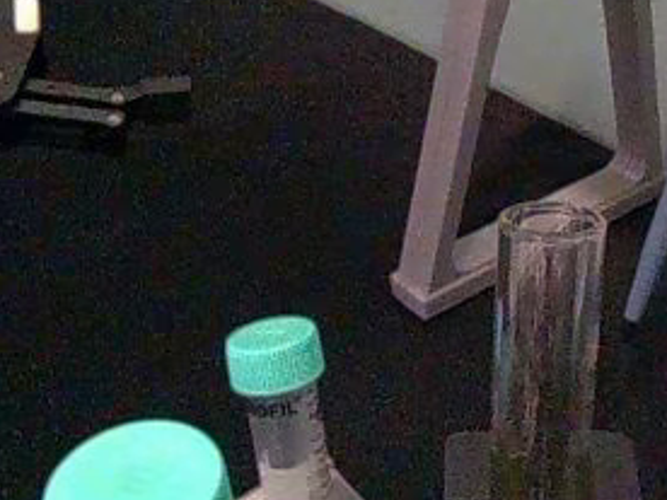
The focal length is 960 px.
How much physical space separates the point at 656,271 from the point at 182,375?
0.199 meters

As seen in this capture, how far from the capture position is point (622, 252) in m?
0.444

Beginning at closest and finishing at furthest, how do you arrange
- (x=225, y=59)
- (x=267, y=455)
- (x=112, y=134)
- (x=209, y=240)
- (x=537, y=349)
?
(x=537, y=349), (x=267, y=455), (x=112, y=134), (x=209, y=240), (x=225, y=59)

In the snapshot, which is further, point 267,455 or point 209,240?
point 209,240

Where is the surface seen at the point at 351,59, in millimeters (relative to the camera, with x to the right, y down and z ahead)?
(13, -127, 632)

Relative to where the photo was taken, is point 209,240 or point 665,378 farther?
point 209,240

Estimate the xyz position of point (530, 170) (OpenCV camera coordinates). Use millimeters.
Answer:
(107, -43, 509)

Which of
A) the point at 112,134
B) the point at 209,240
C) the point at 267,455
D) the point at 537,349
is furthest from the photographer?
the point at 209,240

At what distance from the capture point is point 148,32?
693 millimetres

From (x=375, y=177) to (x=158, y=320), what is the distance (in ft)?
0.469

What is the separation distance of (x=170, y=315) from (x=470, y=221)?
15.1 cm

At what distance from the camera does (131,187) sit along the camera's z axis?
524 mm

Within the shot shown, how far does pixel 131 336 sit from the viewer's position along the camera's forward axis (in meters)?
0.424

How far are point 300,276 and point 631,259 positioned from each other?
0.155 m

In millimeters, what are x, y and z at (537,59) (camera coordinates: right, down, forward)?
(121, -113, 548)

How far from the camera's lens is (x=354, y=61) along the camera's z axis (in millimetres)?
632

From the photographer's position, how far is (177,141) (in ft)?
1.836

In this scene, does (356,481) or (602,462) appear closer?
(602,462)

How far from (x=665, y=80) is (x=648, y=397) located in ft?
0.601

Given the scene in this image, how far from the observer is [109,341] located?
423 millimetres

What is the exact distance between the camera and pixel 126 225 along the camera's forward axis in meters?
0.494

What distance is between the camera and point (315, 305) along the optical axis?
0.431 meters

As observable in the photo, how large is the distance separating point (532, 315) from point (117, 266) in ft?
1.162
